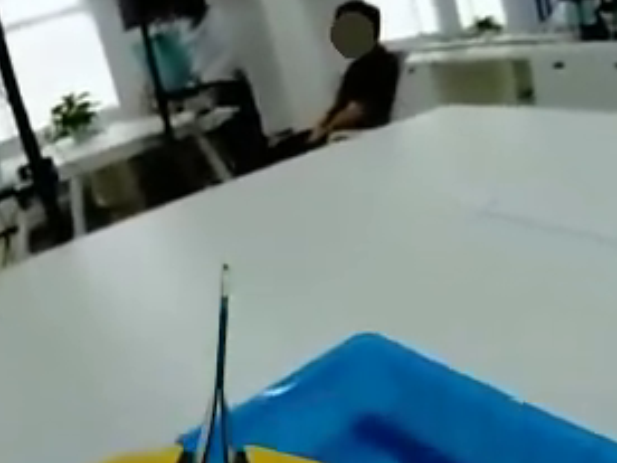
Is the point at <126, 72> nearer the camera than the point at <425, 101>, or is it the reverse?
point at <425, 101>
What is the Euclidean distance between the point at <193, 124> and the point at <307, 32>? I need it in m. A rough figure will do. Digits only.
2.0
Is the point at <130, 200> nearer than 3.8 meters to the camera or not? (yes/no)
yes
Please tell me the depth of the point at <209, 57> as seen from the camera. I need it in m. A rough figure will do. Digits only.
2.0
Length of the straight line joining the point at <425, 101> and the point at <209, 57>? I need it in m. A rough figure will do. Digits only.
1.5
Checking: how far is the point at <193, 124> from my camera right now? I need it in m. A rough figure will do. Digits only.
2.1
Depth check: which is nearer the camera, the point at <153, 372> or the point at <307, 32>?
point at <153, 372>
